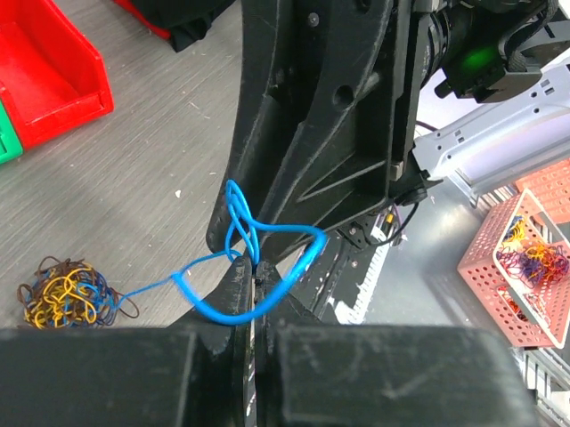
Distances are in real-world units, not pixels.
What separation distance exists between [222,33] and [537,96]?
1.587 ft

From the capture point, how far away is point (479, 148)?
51.8 centimetres

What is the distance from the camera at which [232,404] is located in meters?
0.060

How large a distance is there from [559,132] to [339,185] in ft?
2.600

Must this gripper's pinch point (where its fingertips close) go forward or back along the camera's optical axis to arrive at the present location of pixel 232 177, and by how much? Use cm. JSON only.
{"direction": "forward", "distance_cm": 2.1}

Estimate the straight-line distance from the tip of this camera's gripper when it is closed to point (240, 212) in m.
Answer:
0.021

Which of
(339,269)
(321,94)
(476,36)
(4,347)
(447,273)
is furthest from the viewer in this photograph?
(447,273)

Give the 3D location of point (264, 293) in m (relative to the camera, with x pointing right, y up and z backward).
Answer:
(-0.006, -0.022, -0.104)

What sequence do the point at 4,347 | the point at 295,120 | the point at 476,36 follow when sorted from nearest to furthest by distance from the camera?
1. the point at 4,347
2. the point at 295,120
3. the point at 476,36

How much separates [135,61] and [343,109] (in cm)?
49.5

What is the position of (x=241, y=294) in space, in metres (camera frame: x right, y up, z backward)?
(-0.011, -0.021, -0.100)

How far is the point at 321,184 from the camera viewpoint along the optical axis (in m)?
0.168

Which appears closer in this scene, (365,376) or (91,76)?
(365,376)

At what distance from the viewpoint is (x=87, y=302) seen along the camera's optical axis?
0.337m

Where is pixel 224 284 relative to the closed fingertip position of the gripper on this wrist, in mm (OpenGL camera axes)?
(-3, -1, 41)

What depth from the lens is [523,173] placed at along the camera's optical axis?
864 millimetres

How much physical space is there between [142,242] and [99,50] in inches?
11.18

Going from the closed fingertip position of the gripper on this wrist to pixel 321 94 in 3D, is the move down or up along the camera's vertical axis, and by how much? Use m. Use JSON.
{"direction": "up", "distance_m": 0.065}

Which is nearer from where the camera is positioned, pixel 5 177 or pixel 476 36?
pixel 476 36

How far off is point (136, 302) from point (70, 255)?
0.088 m

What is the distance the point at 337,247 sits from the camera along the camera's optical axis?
62.4 centimetres

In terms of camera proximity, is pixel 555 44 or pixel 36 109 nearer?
pixel 555 44

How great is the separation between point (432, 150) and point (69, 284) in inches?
18.95

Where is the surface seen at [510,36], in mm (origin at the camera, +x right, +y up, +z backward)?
(131, 104, -234)

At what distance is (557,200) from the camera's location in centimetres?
98.0

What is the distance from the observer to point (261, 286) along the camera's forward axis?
0.358ft

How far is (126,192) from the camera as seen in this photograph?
462 mm
